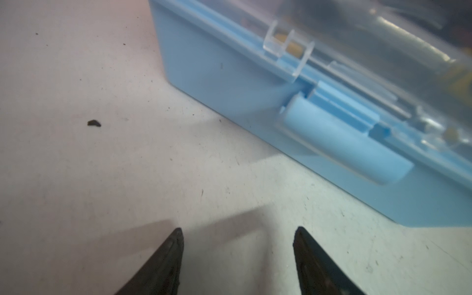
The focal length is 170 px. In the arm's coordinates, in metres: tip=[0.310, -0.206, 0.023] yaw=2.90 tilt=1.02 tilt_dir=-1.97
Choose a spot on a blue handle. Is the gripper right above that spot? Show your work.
Blue handle: at (305, 122)
Spot straight below the gripper: (231, 241)
Gap right in the picture ≈ 0.013 m
Gap up in the picture ≈ 0.034 m
Picture right, in the arm's axes = (cos(yaw), sin(yaw)) = (cos(2.90), sin(2.90)) = (-0.971, 0.239)
Picture up, in the arm's axes = (-sin(yaw), cos(yaw)) = (-0.239, -0.971)
Move = gap right × picture right + gap up × picture up = 0.013 × (-0.971, 0.239) + 0.034 × (-0.239, -0.971) = (-0.021, -0.030) m
Goal = tip + move = (0.310, -0.206) + (-0.021, -0.030) = (0.289, -0.236) m
Length of the move = √((-0.021)² + (-0.030)²) = 0.037 m
Lined up (within 0.02 m)? 0.037 ≥ 0.02, so no
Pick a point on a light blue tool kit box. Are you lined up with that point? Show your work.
Light blue tool kit box: at (345, 79)
Spot straight below the gripper: (231, 241)
Gap right in the picture ≈ 0.034 m
Gap up in the picture ≈ 0.056 m
Picture right, in the arm's axes = (cos(yaw), sin(yaw)) = (cos(2.90), sin(2.90)) = (-0.971, 0.239)
Picture up, in the arm's axes = (-sin(yaw), cos(yaw)) = (-0.239, -0.971)
Move = gap right × picture right + gap up × picture up = 0.034 × (-0.971, 0.239) + 0.056 × (-0.239, -0.971) = (-0.046, -0.046) m
Goal = tip + move = (0.310, -0.206) + (-0.046, -0.046) = (0.264, -0.252) m
Length of the move = √((-0.046)² + (-0.046)²) = 0.065 m
Lined up (within 0.02 m)? 0.065 ≥ 0.02, so no
